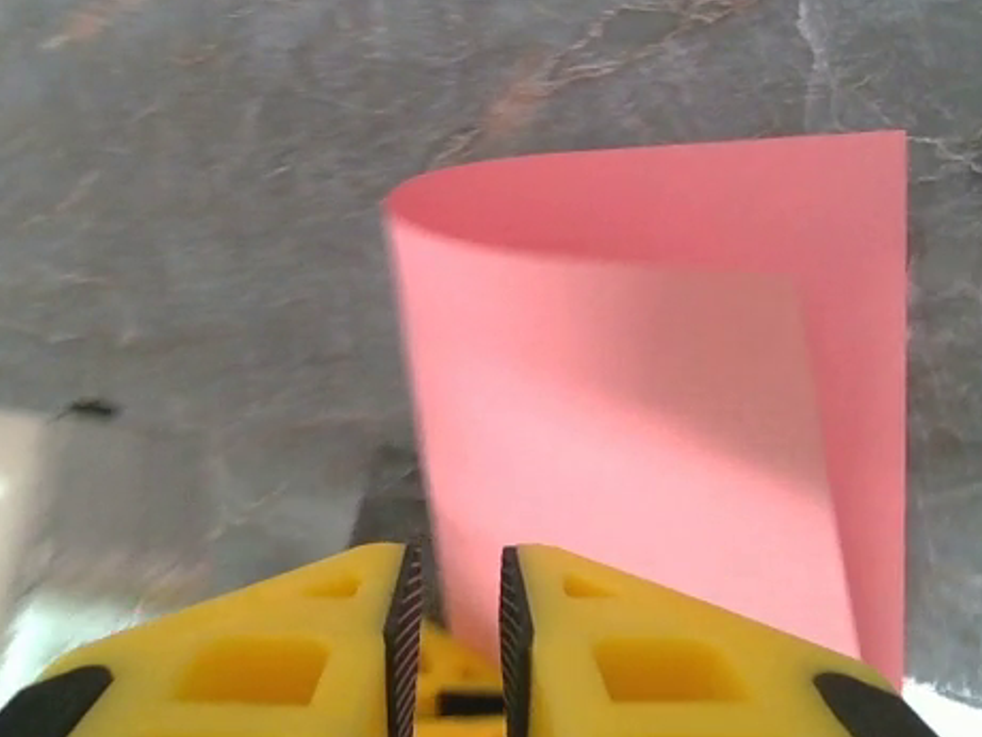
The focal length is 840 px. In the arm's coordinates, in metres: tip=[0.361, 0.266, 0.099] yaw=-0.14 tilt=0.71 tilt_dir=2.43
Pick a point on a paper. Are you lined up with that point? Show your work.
Paper: at (657, 335)
Going straight down, the gripper lands at: (710, 420)
Offset right in the picture ≈ -0.010 m
Offset up in the picture ≈ 0.016 m
Picture right, in the arm's axes = (cos(yaw), sin(yaw)) = (cos(-0.14), sin(-0.14)) = (0.990, -0.140)
Picture up, in the arm's axes = (-sin(yaw), cos(yaw)) = (0.140, 0.990)
Move = offset right × picture right + offset up × picture up = -0.010 × (0.990, -0.140) + 0.016 × (0.140, 0.990) = (-0.008, 0.017) m
Target = tip + move = (0.361, 0.266) + (-0.008, 0.017) = (0.353, 0.283) m
Distance to move = √((-0.008)² + 0.017²) = 0.019 m
Lined up (within 0.02 m)? 0.019 < 0.02, so yes
